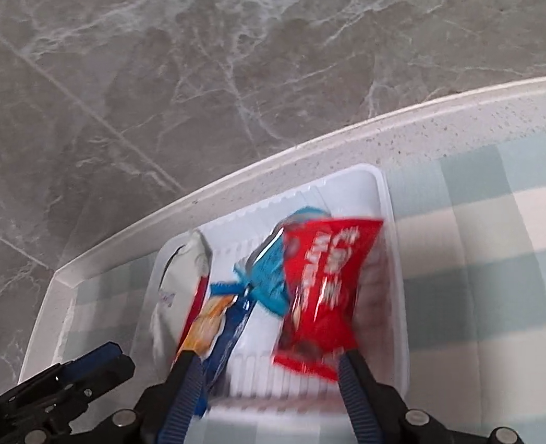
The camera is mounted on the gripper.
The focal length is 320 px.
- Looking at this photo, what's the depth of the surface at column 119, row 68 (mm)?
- 228 millimeters
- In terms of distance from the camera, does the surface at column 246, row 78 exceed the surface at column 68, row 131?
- no
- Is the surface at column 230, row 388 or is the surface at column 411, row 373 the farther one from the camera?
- the surface at column 230, row 388
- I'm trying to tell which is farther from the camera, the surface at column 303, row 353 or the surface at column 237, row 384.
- the surface at column 237, row 384
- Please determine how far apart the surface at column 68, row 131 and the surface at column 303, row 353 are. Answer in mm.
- 317 millimeters
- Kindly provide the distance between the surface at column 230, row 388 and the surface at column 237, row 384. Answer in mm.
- 8 millimeters
